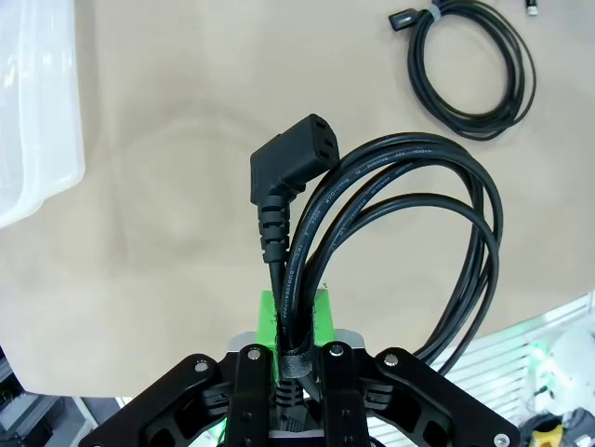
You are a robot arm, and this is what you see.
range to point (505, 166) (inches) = 12.5
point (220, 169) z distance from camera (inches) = 12.5
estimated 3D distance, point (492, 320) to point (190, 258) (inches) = 14.2
